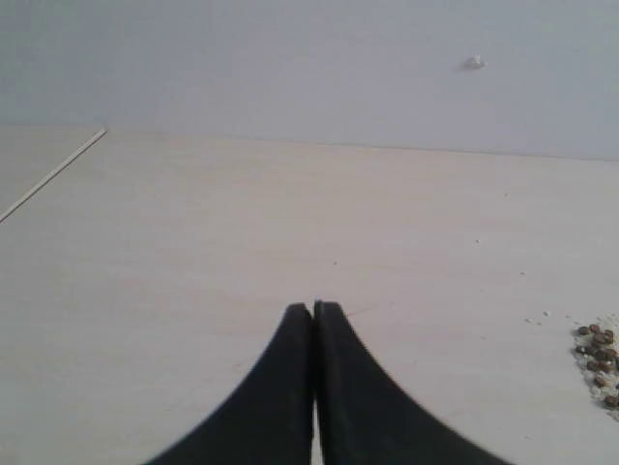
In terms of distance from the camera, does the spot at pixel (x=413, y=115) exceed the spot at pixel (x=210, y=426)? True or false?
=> true
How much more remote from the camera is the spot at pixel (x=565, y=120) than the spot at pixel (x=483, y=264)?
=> 200 millimeters
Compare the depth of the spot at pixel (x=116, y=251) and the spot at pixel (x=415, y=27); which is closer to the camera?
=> the spot at pixel (x=116, y=251)
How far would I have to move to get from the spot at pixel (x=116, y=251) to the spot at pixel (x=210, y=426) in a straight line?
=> 430 millimeters
